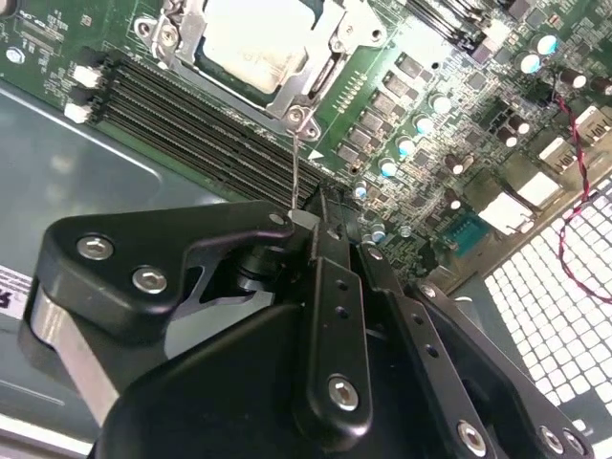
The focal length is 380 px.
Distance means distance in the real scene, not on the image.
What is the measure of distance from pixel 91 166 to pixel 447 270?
20.8cm

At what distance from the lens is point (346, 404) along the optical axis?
61 mm

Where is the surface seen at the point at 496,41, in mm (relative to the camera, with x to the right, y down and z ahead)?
(81, -78, 158)

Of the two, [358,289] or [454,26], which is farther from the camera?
[454,26]

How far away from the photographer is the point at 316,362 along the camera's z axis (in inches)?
2.60

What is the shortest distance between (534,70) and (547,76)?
0.047ft

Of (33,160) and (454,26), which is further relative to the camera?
(33,160)

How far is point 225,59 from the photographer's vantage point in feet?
0.581

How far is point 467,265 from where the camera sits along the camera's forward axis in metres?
0.219

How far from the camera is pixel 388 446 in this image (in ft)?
0.211

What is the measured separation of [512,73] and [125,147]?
0.667ft

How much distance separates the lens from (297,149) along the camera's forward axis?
0.206m

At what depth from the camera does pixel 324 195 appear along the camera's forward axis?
0.152 metres

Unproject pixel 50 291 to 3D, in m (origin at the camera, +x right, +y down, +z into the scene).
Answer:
(-0.046, 0.011, 0.068)

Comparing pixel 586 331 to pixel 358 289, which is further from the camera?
pixel 586 331

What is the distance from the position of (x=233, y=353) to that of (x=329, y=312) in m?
0.022

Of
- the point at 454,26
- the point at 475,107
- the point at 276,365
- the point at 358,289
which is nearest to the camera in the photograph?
the point at 276,365

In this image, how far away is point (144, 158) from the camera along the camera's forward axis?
0.213 meters

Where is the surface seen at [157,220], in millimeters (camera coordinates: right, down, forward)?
(-33, -2, 86)

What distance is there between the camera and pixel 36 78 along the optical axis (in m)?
0.194

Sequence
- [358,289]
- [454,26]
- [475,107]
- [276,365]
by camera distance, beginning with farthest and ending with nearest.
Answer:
[475,107] → [454,26] → [358,289] → [276,365]

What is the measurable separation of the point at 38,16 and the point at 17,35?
1.6cm

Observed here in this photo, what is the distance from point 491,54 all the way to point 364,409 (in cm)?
16.0
